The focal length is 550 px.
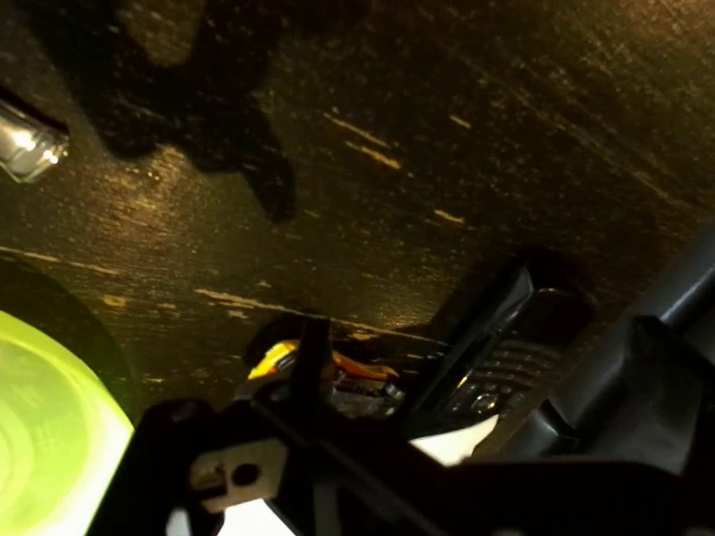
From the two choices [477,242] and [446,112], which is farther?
[477,242]

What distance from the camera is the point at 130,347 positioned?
194mm

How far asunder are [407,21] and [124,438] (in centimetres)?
17.1

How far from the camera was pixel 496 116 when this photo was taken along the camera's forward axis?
0.188 metres

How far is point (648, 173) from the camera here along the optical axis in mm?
231

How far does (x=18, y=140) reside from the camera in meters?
0.141

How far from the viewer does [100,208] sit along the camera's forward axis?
0.160 meters

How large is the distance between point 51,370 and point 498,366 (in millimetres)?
175

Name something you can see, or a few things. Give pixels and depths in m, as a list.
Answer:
- toy car (363, 383): 0.240 m

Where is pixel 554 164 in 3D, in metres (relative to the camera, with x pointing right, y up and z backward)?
(0.077, 0.040, -0.210)

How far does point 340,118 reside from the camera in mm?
169

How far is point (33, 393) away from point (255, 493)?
10.4 cm

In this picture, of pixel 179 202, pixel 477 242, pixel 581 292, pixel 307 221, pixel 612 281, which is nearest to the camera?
pixel 179 202

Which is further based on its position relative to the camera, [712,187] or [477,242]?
[712,187]

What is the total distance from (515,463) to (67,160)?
0.134 metres

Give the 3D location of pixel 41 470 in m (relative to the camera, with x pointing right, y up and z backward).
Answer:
(-0.114, -0.073, -0.201)

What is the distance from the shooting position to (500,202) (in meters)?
0.212

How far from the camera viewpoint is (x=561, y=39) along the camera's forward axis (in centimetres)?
17.8
